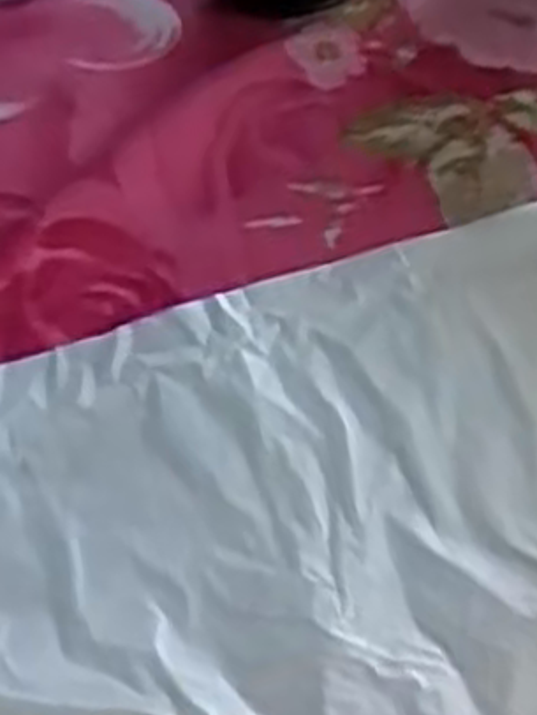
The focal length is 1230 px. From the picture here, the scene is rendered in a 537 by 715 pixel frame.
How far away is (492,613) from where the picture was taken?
14.50 inches

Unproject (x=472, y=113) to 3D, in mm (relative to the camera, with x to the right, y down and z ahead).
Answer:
(88, -105, 529)

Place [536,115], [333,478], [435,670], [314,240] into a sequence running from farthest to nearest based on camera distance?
[536,115] > [314,240] > [333,478] > [435,670]

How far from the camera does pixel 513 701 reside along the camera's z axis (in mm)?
349

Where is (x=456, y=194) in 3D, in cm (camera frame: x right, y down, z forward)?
(7.7, -6.7, 50.1)

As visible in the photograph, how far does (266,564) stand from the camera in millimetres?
383

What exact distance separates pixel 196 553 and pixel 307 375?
80 mm

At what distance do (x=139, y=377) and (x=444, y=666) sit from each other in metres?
0.15

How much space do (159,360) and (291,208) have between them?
0.330 ft

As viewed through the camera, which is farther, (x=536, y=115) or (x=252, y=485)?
(x=536, y=115)

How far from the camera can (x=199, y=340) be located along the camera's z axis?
0.44 metres

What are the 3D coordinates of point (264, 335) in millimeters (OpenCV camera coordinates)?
(-1, -8, 444)

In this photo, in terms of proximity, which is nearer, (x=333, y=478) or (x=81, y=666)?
(x=81, y=666)

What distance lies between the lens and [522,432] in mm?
416

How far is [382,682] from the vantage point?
354 millimetres

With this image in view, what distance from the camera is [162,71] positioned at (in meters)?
0.56

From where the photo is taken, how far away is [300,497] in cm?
40.1

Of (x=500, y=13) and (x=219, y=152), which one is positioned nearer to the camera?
(x=219, y=152)

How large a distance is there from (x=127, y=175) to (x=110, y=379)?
0.347 feet

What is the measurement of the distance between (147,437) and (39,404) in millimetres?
39

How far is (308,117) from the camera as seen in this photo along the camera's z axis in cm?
53.1

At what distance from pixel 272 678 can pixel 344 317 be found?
145 millimetres

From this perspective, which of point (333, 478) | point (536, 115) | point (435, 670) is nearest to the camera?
point (435, 670)
